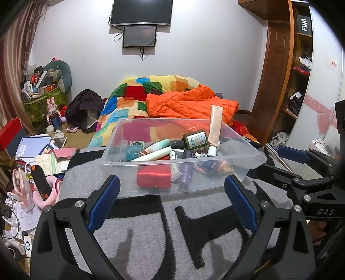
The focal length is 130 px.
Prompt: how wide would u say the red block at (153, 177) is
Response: 47 millimeters

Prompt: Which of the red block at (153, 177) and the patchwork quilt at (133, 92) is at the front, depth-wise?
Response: the red block

